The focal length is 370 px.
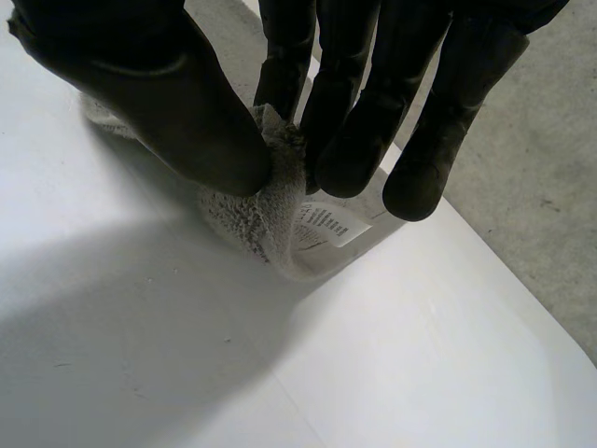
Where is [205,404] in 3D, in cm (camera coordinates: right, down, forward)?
(-3.3, 6.8, 13.5)

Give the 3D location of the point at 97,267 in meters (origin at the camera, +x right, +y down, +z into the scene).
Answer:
(-0.077, 0.018, 0.142)

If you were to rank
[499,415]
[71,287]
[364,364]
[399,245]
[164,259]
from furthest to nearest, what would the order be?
[399,245] → [499,415] → [364,364] → [164,259] → [71,287]

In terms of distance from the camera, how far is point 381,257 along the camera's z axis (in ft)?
0.986

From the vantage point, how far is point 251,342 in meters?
0.167

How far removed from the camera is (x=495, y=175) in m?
0.581

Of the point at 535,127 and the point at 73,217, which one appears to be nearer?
the point at 73,217

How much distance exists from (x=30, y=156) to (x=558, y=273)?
0.670m

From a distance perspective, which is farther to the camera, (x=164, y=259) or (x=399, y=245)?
(x=399, y=245)

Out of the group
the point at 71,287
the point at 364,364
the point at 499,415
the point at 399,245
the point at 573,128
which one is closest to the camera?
the point at 71,287

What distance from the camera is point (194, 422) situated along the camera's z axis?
0.128 meters

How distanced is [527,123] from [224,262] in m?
0.552

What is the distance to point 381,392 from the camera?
0.201 metres

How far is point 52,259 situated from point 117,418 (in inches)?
2.41

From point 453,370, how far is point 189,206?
0.706 feet

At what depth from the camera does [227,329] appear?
6.39 inches

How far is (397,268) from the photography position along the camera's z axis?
30.8 centimetres

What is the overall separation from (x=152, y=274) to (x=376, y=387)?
0.133 metres

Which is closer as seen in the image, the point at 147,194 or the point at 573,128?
the point at 147,194

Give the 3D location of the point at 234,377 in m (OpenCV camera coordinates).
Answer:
(-0.025, 0.064, 0.150)

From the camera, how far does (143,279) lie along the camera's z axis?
15.1 centimetres

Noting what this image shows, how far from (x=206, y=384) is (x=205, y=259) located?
6.0cm

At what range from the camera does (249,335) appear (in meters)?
0.168
